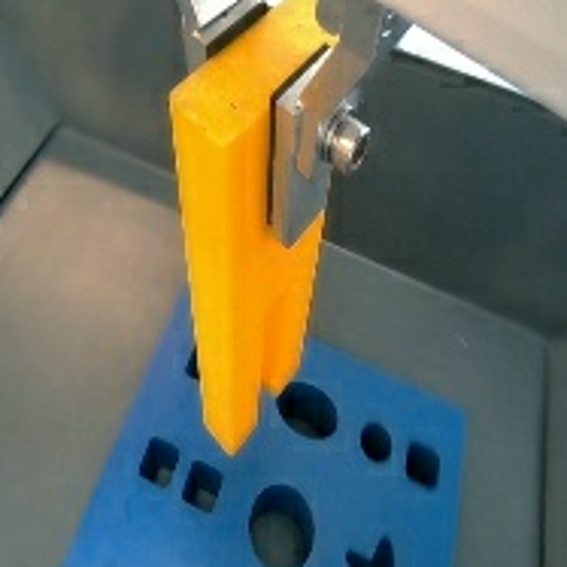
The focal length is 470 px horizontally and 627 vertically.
The depth of point <134, 107> is 47.3 cm.
Looking through the camera, point <465, 16> is about 6.9 cm away.
Out of point <268, 444> and point <520, 453>, closest to the camera is point <268, 444>.
Comparing how far point <256, 77> and point <562, 189> are from the camera, the nearer is point <256, 77>.
A straight line from point <520, 453> to point <562, 189> would be 16.2 cm long.
